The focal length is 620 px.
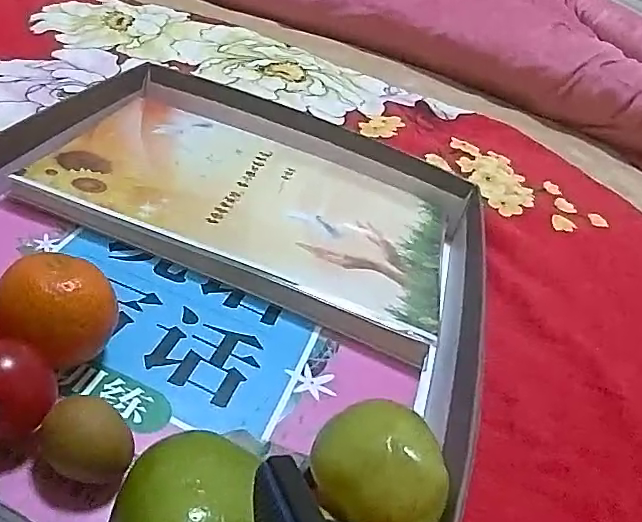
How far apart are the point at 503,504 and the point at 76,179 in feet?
0.752

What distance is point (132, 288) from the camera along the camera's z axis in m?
0.234

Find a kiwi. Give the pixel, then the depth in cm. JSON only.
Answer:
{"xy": [87, 438], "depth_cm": 15.2}

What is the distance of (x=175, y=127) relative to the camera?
0.348m

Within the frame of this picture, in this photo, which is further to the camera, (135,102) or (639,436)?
(135,102)

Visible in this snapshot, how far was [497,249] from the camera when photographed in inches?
14.04

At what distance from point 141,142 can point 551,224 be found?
0.875 feet

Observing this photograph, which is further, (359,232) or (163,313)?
(359,232)

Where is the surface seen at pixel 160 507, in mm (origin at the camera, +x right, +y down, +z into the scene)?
(-34, 56, 127)

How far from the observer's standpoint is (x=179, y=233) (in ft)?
0.836

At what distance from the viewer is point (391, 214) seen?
33.9 centimetres

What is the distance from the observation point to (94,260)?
0.242 metres

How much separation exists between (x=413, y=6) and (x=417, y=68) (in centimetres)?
7.5

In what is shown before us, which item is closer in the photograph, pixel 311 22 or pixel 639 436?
pixel 639 436

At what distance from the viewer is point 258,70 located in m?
0.483

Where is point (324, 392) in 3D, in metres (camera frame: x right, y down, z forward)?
(0.002, 0.048, 0.224)

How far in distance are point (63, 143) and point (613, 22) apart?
1047 millimetres

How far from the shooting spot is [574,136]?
2.221 ft
